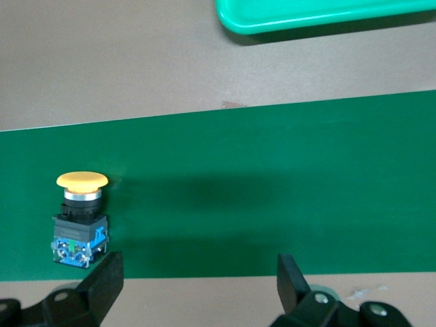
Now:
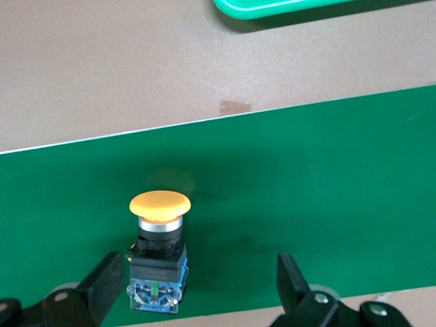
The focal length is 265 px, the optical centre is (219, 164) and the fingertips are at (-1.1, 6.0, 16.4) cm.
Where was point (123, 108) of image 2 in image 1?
[141, 102]
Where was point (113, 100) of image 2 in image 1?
[133, 95]
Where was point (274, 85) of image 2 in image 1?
[269, 90]
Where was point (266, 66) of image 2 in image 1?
[263, 74]
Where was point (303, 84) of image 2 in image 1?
[294, 91]
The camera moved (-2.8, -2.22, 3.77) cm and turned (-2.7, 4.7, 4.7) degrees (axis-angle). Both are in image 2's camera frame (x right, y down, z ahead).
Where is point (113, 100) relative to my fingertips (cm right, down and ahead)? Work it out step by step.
Same point in image 1: (133, 95)
Lens distortion: small
Corrected for the turn = (133, 95) rotated by (2.7, -4.7, -4.7) degrees = (101, 88)
Disparity in x = 101 - 113 = -12 px
Pixels from centre = 101 - 219 = -118 px
Depth = (focal length · move right - pixels from centre · move ahead) / disparity = (265 · (-2.8) - (-118) · 3.77) / (-12) = (-742 - (-444.86)) / (-12) = -297.14 / (-12) = 24.8 cm
Right of the camera = (x - centre x) · depth / focal length = (113 - 219) · 24.8 / 265 = -9.9 cm
Down from the camera = (y - centre y) · depth / focal length = (100 - 164) · 24.8 / 265 = -6.0 cm
Offset = (right, down, depth) - fingertips = (-9.9, -6.0, 24.8) - (-1.1, 6.0, 16.4) = (-8.8, -12.0, 8.4) cm
Between the fingers? no
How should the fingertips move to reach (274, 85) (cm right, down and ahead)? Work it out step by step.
Same point in image 1: (269, 90)
Lens distortion: small
Corrected for the turn = (269, 90) rotated by (2.7, -4.7, -4.7) degrees = (241, 74)
Disparity in x = 241 - 274 = -33 px
Pixels from centre = 241 - 219 = 22 px
Depth = (focal length · move right - pixels from centre · move ahead) / disparity = (265 · (-2.8) - 22 · 3.77) / (-33) = (-742 - 82.94) / (-33) = -824.94 / (-33) = 25.0 cm
Right of the camera = (x - centre x) · depth / focal length = (274 - 219) · 25.0 / 265 = 5.2 cm
Down from the camera = (y - centre y) · depth / focal length = (85 - 164) · 25.0 / 265 = -7.5 cm
Offset = (right, down, depth) - fingertips = (5.2, -7.5, 25.0) - (-1.1, 6.0, 16.4) = (6.3, -13.5, 8.6) cm
Between the fingers? no
